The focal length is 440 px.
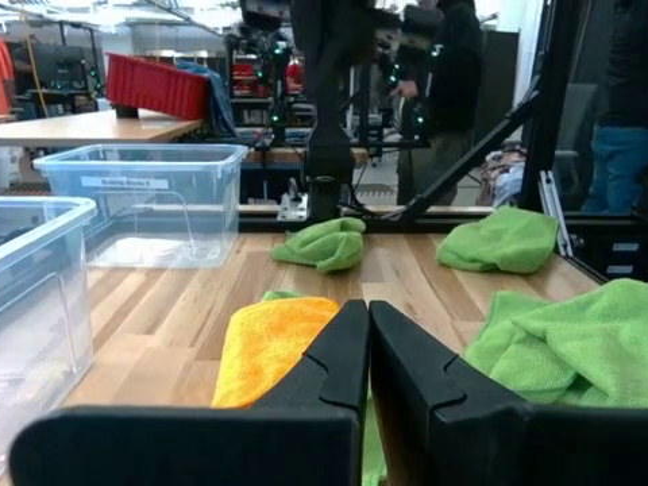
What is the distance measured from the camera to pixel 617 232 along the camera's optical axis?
2.496 ft

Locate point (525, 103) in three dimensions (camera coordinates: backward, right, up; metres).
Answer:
(-0.693, 0.323, 0.224)

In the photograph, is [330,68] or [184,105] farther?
[184,105]

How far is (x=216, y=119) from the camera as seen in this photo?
6.957ft

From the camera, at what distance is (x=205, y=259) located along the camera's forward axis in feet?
2.02

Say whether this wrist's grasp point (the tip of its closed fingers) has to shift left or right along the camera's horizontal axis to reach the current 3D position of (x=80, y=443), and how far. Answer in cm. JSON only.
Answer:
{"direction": "left", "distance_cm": 3.1}

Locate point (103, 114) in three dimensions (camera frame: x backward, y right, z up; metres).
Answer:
(-2.318, -1.165, 0.680)

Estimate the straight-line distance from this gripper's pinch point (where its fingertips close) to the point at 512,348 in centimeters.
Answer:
32.8

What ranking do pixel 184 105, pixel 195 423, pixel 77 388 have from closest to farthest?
pixel 195 423 < pixel 77 388 < pixel 184 105

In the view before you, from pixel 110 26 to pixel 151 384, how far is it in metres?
4.94

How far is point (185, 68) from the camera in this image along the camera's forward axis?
2026mm

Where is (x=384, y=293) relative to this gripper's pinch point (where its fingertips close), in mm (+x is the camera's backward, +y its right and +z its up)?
(-433, 63, -43)

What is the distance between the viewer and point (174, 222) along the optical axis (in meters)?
0.60

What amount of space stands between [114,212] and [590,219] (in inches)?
30.84

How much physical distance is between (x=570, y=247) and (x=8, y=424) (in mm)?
712

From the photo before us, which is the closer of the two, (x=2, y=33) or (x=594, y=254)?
(x=594, y=254)

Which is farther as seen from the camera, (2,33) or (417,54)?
(2,33)

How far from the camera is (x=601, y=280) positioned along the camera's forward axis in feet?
1.91

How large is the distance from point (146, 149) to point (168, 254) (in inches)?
8.31

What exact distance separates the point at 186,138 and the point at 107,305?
4.731 feet

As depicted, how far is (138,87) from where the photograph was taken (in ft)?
6.43

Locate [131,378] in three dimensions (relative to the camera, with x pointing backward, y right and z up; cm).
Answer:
(-38.3, -16.9, -11.9)

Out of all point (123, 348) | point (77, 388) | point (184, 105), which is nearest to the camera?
point (77, 388)

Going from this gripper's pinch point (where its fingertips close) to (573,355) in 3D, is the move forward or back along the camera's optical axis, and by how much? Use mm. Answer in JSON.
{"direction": "forward", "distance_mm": 214}

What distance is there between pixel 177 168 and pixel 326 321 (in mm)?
312

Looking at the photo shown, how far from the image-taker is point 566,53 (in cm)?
66.5

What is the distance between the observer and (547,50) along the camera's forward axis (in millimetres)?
666
